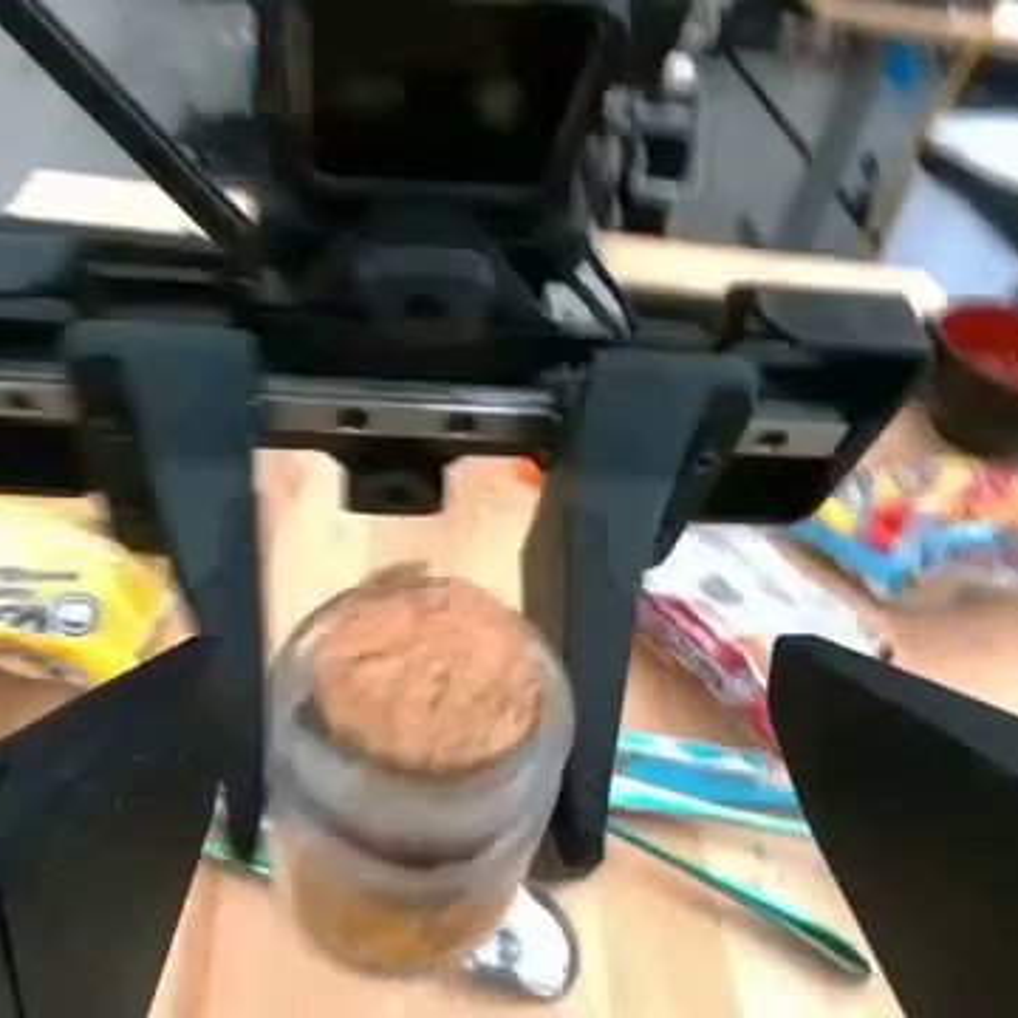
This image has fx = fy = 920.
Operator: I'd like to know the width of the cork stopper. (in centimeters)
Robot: I'd put it at 3.0 centimeters.
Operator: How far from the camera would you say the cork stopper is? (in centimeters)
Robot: 12.0 centimeters or so.
